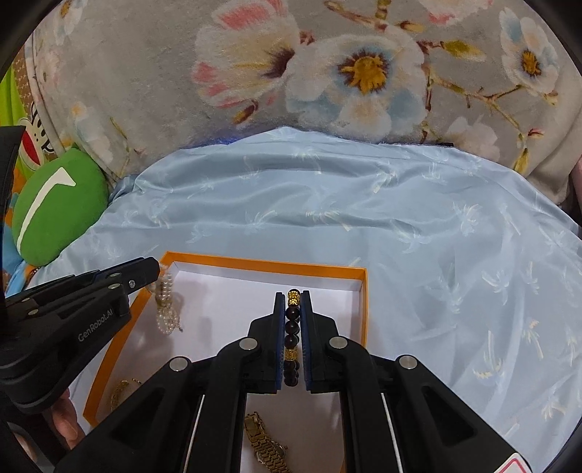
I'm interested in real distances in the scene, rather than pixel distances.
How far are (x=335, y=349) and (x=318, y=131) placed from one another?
0.34 metres

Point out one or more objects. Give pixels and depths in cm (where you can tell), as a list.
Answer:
- shiny blue cloth [363, 204]: 24.7 cm
- dark bead bracelet [292, 327]
- gold watch [267, 444]
- orange box [358, 291]
- pearl string [166, 302]

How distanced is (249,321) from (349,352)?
0.433 ft

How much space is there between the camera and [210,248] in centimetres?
26.5

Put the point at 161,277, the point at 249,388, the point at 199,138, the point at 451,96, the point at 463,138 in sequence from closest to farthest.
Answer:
the point at 249,388
the point at 161,277
the point at 451,96
the point at 463,138
the point at 199,138

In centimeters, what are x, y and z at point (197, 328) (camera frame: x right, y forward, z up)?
(-8.8, 18.5, -7.7)

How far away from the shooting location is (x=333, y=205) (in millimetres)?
255

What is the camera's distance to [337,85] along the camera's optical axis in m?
0.26

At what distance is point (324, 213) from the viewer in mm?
256

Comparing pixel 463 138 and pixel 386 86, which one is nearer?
pixel 386 86

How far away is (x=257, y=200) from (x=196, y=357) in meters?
0.20

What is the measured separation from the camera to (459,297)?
0.16 m

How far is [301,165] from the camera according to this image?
10.84 inches

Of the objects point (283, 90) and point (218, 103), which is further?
point (218, 103)

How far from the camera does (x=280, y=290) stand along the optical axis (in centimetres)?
20.5

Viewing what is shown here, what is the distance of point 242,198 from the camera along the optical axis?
291 mm

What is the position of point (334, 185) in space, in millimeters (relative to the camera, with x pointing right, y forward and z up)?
(50, 265, 73)

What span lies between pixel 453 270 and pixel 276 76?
0.33m
